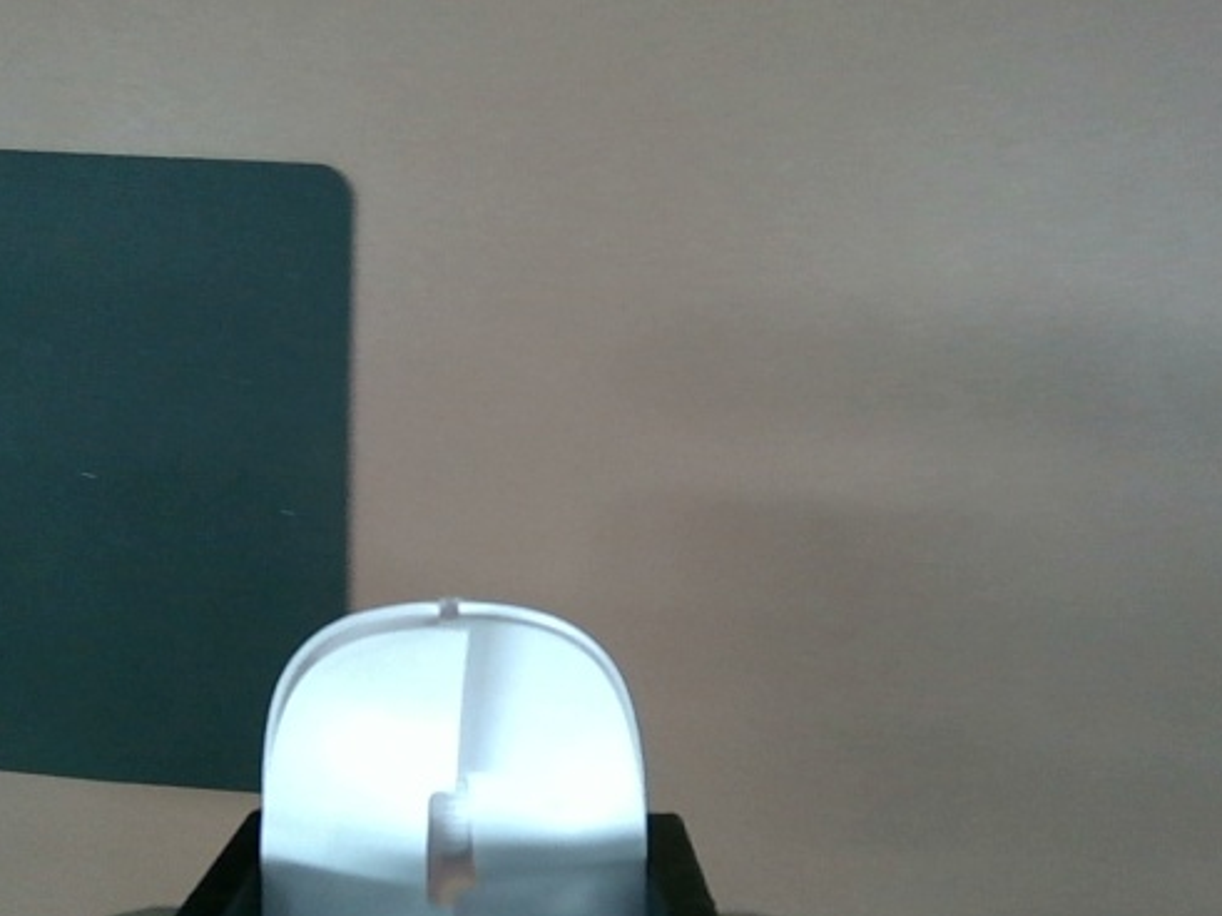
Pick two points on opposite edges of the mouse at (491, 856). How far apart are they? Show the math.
Physical size ≈ 5.3 cm
Opposite edges: (262, 856), (643, 856)
Apparent size = 643 − 262 = 381 px
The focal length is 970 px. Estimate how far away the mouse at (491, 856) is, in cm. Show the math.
Depth = focal length × physical size / apparent size = 970 × 5.3 / 381 = 13.5 cm
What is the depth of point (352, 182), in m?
0.286
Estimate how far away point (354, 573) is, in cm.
31.6
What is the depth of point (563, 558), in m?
0.311
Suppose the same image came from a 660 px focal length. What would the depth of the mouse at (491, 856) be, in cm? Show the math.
Depth = focal length × physical size / apparent size = 660 × 5.3 / 381 = 9.2 cm
